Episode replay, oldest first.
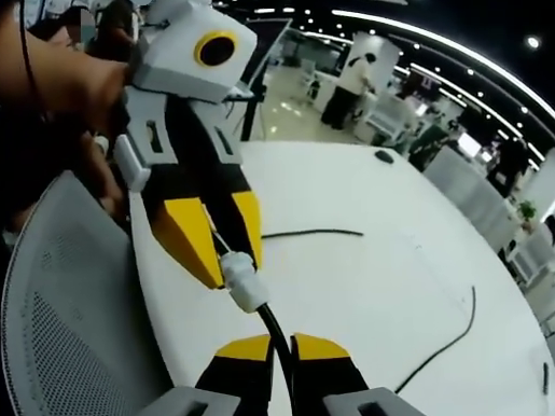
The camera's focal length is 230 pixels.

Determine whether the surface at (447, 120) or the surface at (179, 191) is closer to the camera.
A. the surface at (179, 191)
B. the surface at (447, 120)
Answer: A.
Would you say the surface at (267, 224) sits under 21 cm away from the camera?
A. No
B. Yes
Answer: A.
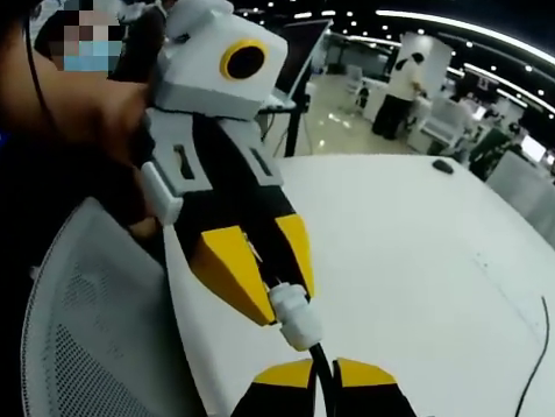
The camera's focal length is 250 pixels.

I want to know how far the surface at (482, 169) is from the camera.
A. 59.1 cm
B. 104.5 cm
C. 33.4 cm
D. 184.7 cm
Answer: D.
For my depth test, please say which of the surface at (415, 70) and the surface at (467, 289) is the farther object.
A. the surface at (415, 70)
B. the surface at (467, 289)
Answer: A.
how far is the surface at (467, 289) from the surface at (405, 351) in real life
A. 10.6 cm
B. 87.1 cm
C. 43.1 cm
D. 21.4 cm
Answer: D.
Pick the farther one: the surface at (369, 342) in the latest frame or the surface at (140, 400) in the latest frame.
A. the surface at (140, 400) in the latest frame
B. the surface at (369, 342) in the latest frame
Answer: B.
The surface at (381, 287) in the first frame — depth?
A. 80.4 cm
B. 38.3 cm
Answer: B.
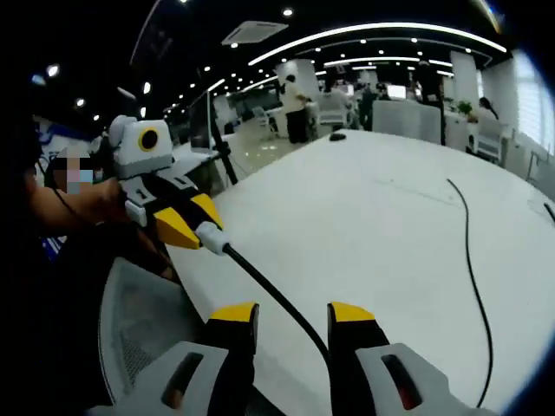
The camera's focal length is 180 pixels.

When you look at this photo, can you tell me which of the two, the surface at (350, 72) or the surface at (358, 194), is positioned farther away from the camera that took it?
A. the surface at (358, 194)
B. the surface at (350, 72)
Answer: B.
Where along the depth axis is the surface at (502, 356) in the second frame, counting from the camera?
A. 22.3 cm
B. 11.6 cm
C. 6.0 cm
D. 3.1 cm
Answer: A.
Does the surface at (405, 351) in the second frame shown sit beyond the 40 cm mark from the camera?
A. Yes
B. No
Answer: B.
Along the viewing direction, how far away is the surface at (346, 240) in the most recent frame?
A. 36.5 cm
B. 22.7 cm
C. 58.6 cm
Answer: A.
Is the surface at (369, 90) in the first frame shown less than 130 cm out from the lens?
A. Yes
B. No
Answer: B.
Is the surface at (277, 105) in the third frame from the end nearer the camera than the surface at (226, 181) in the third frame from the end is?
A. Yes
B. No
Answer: B.
